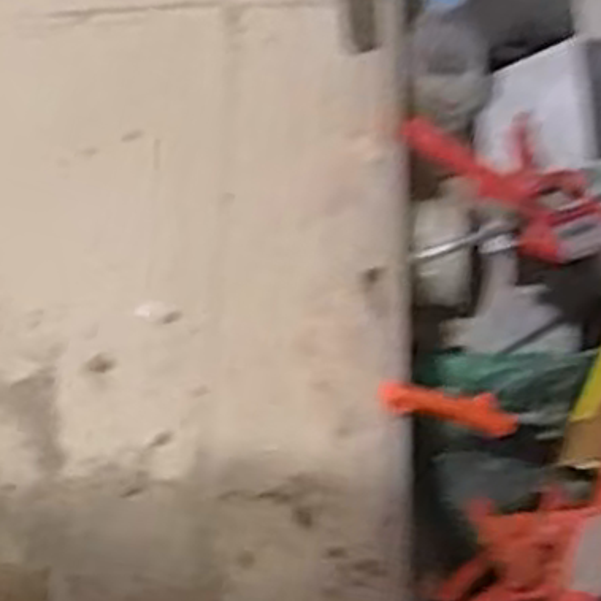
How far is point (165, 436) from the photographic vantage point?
1003 mm

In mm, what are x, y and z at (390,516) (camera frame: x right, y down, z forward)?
(74, 176, 939)

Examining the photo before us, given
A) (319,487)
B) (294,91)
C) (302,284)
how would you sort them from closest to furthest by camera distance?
1. (319,487)
2. (302,284)
3. (294,91)

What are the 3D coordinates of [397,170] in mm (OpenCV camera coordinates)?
(93, -125, 1111)

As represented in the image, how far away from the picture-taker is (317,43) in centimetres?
120.5

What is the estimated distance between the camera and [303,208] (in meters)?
1.101

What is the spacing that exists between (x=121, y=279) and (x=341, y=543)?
1.103ft

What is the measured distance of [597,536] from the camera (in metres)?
0.707

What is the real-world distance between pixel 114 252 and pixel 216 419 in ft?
0.688

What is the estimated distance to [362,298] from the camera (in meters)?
1.042

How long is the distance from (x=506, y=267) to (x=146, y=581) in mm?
411

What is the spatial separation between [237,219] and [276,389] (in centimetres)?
18.5

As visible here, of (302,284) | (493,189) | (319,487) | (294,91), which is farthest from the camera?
(294,91)

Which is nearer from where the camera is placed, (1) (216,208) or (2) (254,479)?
(2) (254,479)

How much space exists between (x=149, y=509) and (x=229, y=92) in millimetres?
450

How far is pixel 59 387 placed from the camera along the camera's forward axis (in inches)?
40.85

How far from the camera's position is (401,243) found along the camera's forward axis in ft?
3.513

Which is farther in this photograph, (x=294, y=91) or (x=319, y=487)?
(x=294, y=91)

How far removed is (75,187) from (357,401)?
37.9 centimetres

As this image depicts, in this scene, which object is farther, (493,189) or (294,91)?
(294,91)

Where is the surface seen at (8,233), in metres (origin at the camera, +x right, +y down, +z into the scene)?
(-0.283, -0.064, 1.132)

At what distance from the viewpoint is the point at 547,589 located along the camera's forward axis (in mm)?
700

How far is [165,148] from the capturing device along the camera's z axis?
1.173m
